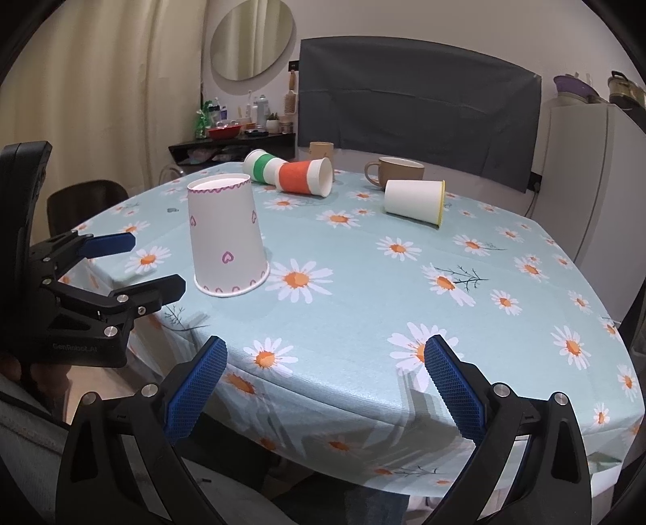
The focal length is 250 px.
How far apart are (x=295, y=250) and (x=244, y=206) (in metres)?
0.10

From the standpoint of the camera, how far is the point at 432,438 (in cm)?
13.1

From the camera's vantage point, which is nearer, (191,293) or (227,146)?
(191,293)

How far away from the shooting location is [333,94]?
96.8 centimetres

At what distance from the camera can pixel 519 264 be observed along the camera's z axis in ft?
0.92

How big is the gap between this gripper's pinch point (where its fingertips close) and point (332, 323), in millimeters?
55

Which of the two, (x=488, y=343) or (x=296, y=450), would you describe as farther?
(x=296, y=450)

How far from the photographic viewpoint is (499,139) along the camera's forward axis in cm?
77.5

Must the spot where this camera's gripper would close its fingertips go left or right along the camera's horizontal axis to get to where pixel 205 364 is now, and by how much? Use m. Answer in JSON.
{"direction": "left", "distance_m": 0.049}

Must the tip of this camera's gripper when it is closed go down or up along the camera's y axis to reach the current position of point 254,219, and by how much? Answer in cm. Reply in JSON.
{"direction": "up", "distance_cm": 7.7}

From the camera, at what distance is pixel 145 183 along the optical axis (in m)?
1.03

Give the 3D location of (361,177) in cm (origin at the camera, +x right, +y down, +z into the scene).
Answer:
(10.0, -23.3, 60.0)

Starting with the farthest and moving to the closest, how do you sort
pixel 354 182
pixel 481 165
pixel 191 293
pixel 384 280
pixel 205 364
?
pixel 481 165 → pixel 354 182 → pixel 384 280 → pixel 191 293 → pixel 205 364

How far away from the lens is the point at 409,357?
158 mm

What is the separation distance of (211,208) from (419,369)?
0.19 m

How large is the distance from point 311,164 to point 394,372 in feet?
1.17

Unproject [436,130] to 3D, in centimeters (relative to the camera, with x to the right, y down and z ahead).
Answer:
(50.2, -60.7, 88.1)

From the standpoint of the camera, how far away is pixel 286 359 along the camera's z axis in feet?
0.51

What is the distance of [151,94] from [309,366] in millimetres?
1471

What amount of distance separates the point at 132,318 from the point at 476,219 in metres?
0.53

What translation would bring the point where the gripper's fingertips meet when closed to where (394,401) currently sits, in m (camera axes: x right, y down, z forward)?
(0.042, 0.044, 0.001)

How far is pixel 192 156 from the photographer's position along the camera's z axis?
3.758 feet

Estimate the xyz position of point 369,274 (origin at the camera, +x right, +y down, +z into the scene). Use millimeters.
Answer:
(46, 5, 240)

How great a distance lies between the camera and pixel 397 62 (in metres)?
0.78

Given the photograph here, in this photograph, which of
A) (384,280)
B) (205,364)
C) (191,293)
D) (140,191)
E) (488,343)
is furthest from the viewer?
(140,191)

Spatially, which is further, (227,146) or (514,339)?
(227,146)

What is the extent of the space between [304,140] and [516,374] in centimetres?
128.3
